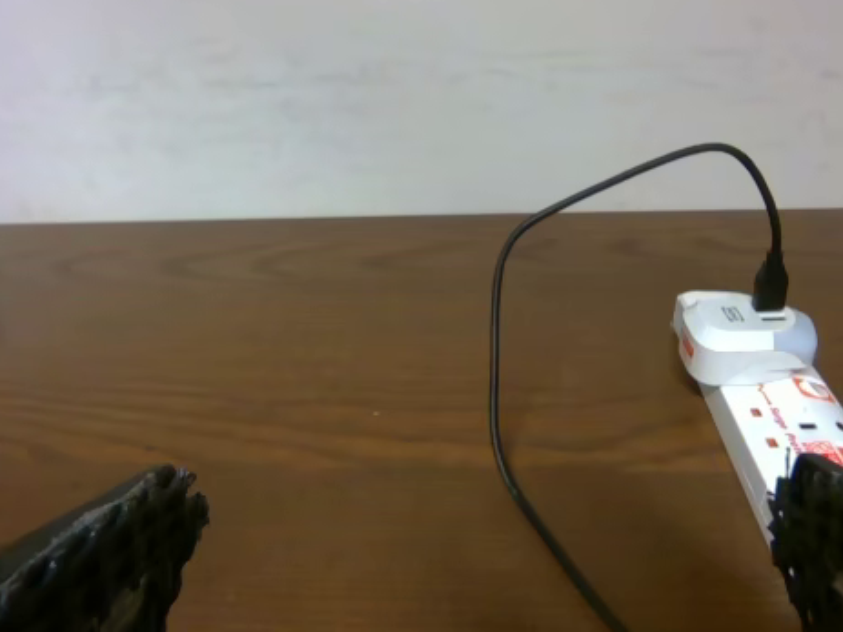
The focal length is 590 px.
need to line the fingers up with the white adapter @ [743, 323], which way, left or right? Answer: Right
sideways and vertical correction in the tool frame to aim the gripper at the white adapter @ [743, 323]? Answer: Right by 14.8 cm; down by 7.5 cm
